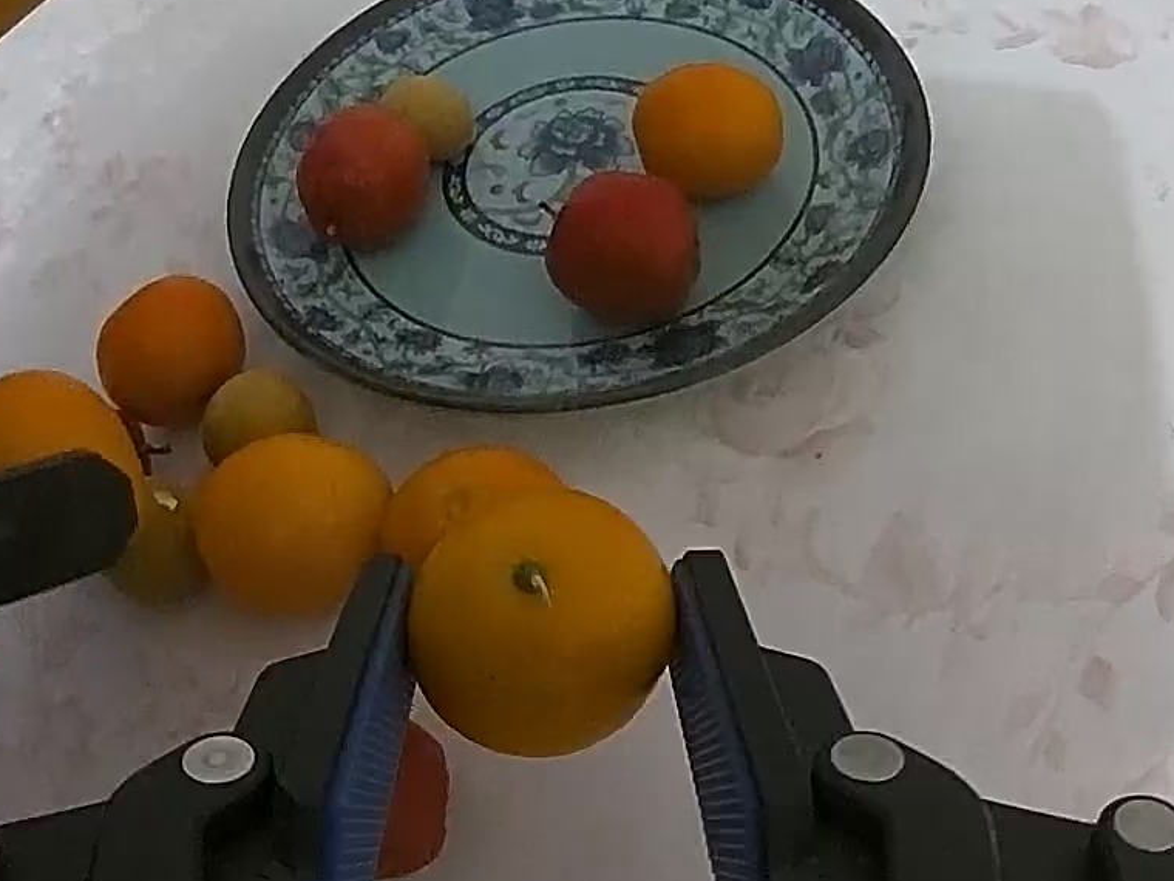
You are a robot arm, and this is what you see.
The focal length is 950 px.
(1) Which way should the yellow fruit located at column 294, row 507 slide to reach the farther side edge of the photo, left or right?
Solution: right
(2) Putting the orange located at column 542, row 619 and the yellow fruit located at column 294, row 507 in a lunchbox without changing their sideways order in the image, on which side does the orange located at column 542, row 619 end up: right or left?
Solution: right
